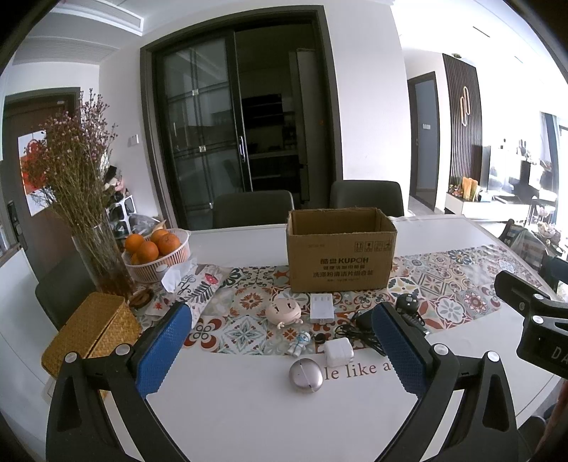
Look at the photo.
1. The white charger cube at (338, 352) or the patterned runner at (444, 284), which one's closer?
Going with the white charger cube.
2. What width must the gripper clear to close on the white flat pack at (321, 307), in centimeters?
Roughly 5.1cm.
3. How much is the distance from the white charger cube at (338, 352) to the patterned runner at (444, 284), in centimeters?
Best guess: 35.7cm.
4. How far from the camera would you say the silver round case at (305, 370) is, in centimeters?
I'd estimate 29.7cm.
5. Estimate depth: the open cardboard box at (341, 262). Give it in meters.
It's 0.447m away.
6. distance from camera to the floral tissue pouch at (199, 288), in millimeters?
Maybe 470mm.
